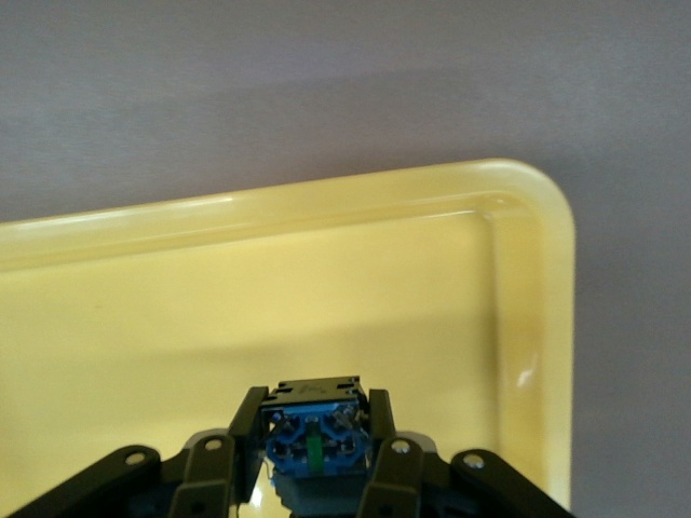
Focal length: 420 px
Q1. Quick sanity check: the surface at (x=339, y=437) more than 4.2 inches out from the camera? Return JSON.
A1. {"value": true}

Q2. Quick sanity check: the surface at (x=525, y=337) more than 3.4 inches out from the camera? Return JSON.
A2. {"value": true}

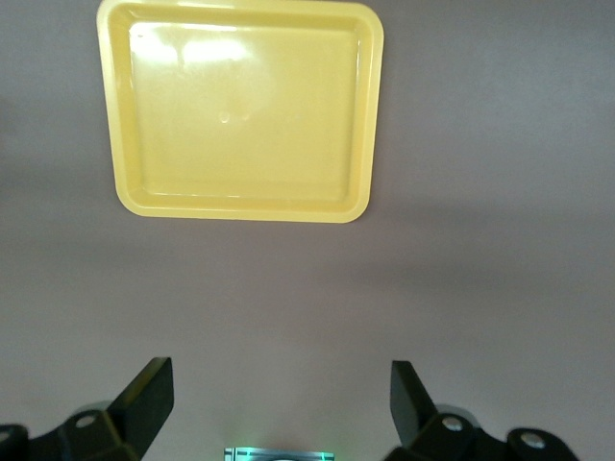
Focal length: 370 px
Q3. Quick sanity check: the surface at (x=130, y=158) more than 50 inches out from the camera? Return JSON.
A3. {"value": false}

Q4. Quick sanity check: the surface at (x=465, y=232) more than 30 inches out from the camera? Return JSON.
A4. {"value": false}

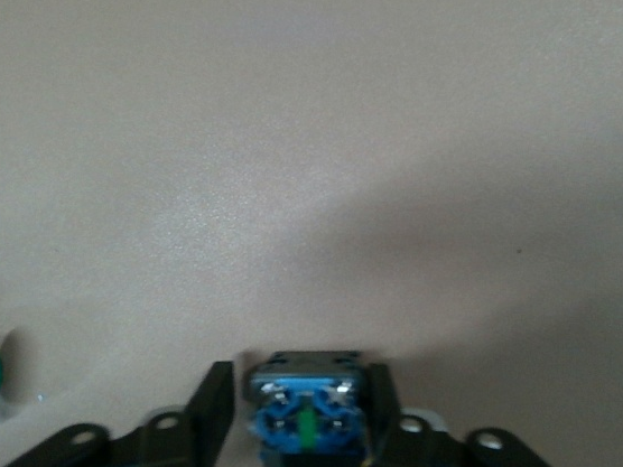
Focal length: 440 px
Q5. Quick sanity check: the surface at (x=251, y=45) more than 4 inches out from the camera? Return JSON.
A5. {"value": true}

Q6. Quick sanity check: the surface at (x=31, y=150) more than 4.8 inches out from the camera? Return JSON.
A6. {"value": true}

